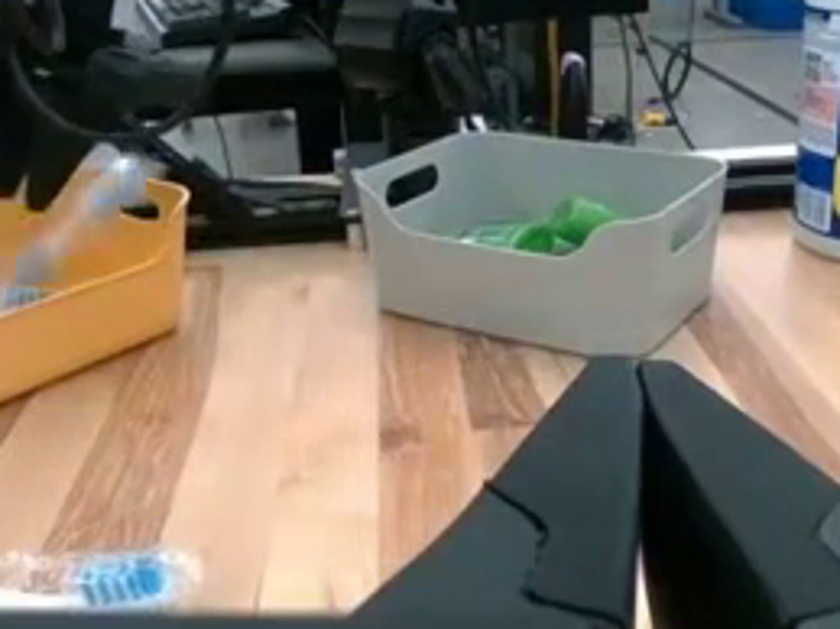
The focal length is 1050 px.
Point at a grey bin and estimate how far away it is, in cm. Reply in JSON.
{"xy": [595, 299], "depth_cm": 55.4}
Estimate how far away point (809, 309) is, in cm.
62.3
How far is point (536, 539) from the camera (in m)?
0.066
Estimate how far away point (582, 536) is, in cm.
6.7
